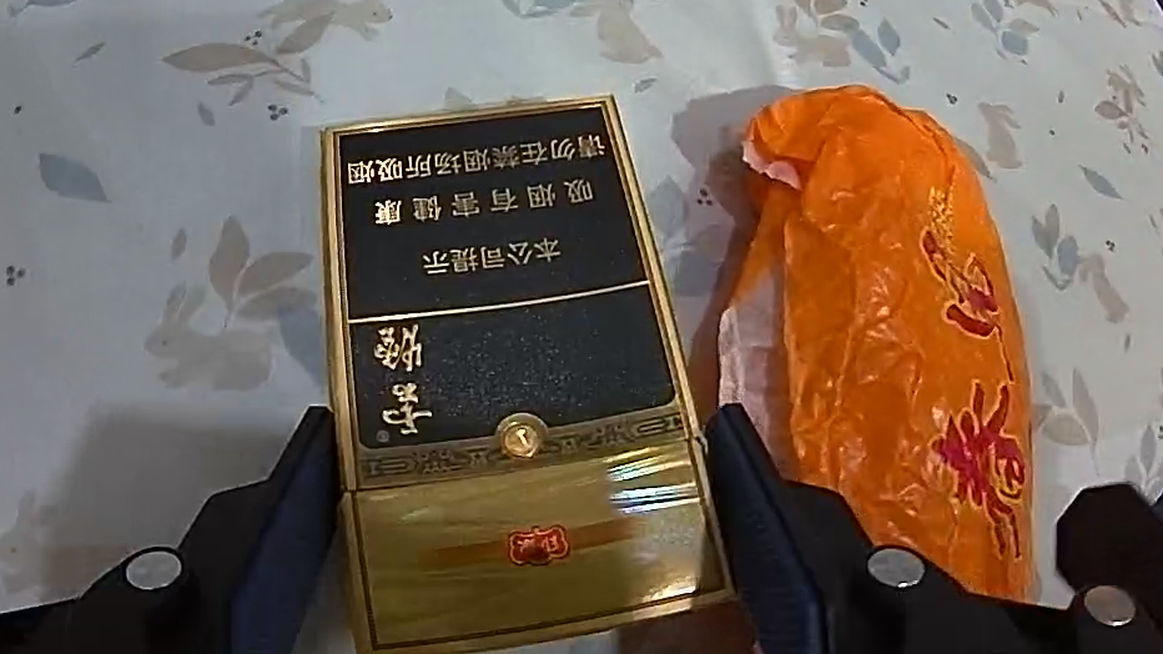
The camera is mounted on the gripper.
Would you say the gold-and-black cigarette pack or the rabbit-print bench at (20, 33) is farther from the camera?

the rabbit-print bench

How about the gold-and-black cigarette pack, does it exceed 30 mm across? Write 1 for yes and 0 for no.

1

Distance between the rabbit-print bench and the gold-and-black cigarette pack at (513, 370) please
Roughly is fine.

~141 mm

